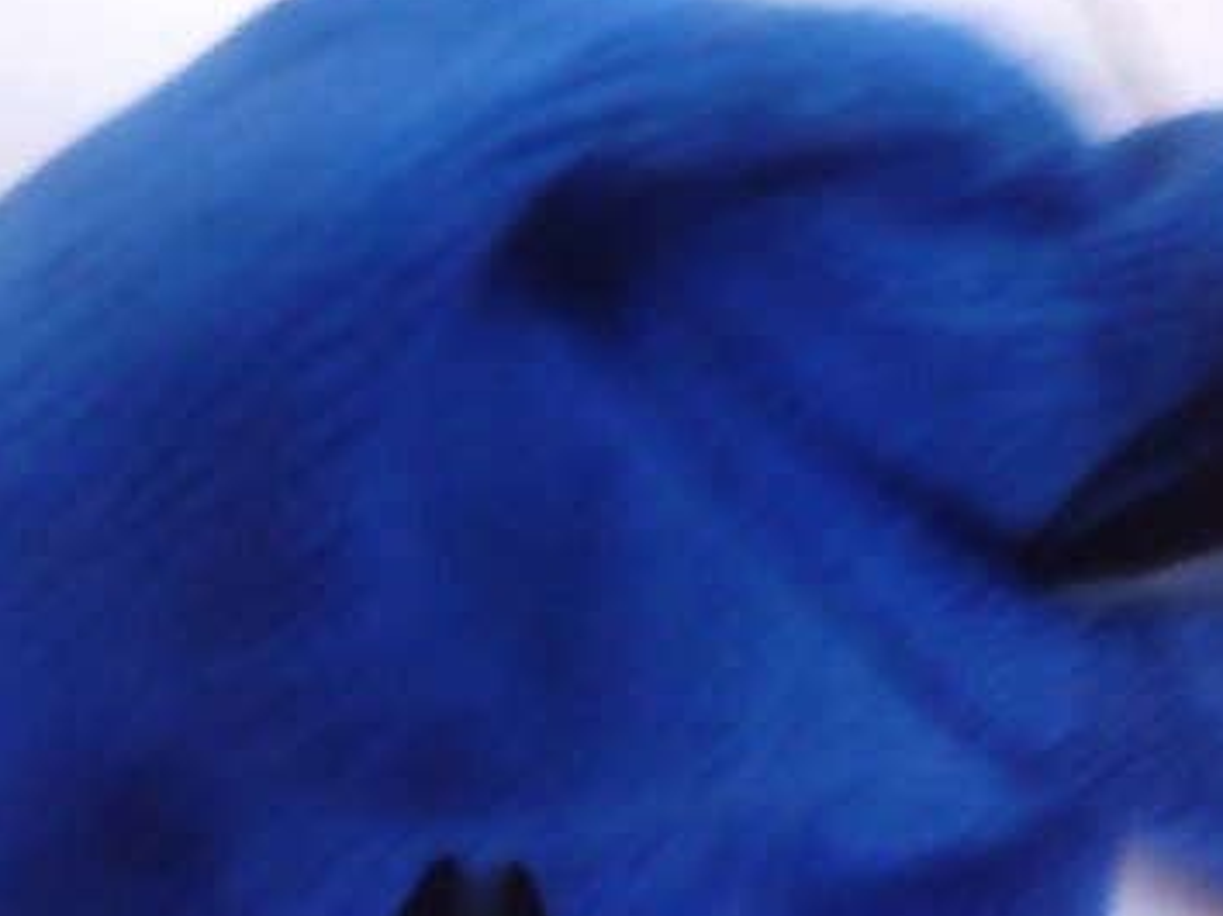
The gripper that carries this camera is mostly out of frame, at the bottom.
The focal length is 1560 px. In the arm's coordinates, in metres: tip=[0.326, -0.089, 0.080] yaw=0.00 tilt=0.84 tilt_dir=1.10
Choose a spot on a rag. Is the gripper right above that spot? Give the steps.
Rag: at (361, 565)
Going straight down, the gripper lands at: (290, 804)
Offset right in the image ≈ 0.003 m
Offset up in the image ≈ 0.020 m
Image right, in the arm's axes = (cos(yaw), sin(yaw)) = (cos(0.00), sin(0.00)) = (1.000, 0.000)
Image up, in the arm's axes = (-sin(yaw), cos(yaw)) = (0.000, 1.000)
Move = offset right · image right + offset up · image up = 0.003 · (1.000, 0.000) + 0.020 · (0.000, 1.000) = (0.003, 0.020) m
Goal = tip + move = (0.326, -0.089) + (0.003, 0.020) = (0.329, -0.069) m
Length of the move = √(0.003² + 0.020²) = 0.02022 m
Lined up (within 0.02 m)? 0.02022 ≥ 0.02, so no
